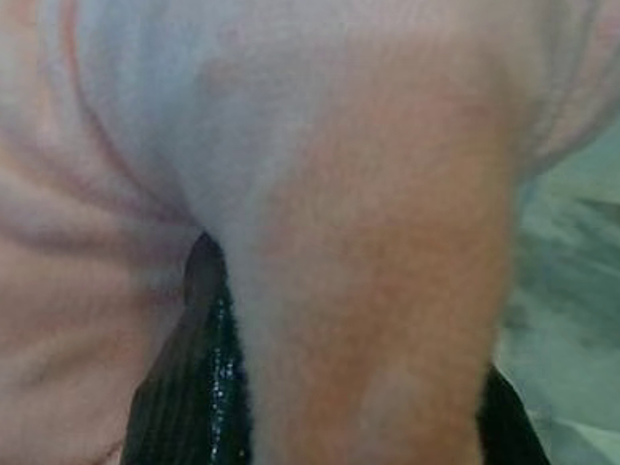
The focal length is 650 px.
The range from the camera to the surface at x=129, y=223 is 0.098 m.
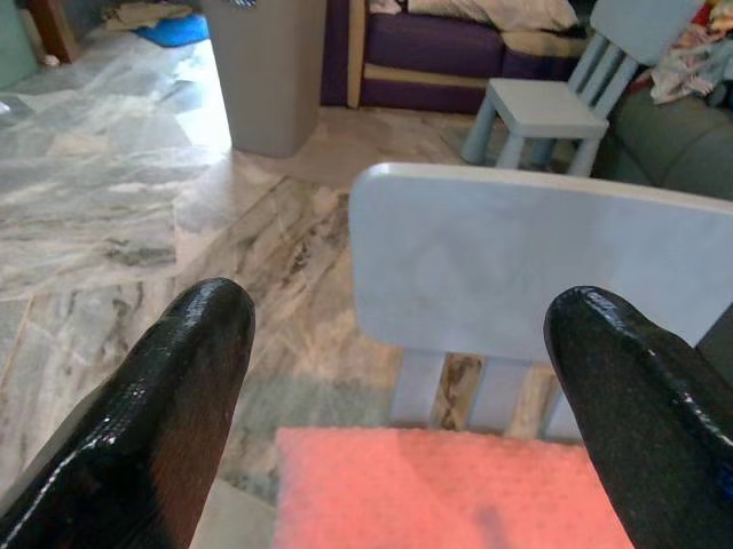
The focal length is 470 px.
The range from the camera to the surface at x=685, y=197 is 0.370 m.
